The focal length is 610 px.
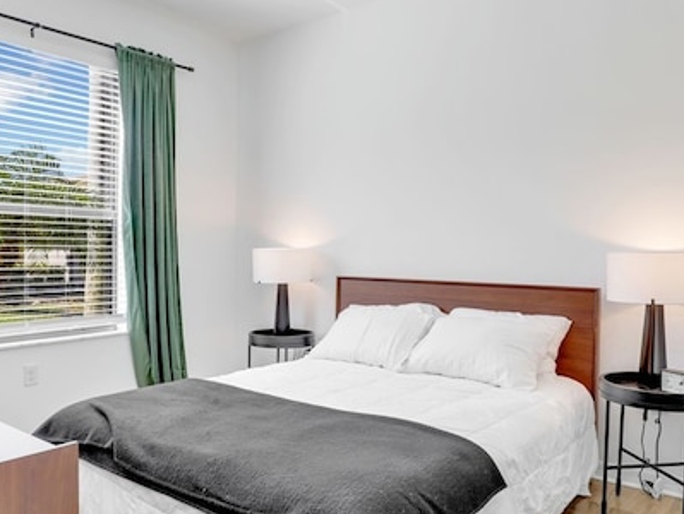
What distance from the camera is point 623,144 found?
10.2 feet

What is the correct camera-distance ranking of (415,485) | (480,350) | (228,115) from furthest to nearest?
(228,115), (480,350), (415,485)

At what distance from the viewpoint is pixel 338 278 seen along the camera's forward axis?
4082 millimetres

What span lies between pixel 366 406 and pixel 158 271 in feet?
6.45

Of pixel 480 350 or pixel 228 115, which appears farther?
pixel 228 115

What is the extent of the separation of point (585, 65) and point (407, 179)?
45.8 inches

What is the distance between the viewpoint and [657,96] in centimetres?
301

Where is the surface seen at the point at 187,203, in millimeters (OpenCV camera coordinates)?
(-1099, -385, 4250)

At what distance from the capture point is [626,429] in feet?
10.4

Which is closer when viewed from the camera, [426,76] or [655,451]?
[655,451]

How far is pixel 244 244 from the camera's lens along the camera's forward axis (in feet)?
15.2

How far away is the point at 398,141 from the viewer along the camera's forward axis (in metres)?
3.83

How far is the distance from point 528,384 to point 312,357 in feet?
3.96

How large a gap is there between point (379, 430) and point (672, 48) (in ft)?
7.62

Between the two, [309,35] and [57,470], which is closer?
[57,470]

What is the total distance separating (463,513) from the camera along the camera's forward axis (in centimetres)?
181

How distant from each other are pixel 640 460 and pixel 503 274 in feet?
3.61

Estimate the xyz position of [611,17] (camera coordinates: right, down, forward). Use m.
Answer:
(1.35, -1.21, 3.12)

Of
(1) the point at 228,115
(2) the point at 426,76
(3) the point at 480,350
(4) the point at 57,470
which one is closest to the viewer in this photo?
(4) the point at 57,470

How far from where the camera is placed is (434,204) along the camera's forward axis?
3.70 meters

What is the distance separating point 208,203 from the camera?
4413 millimetres

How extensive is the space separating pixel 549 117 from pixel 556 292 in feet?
3.07

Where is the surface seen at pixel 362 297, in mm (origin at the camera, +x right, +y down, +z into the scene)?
(126, 255, 3935)
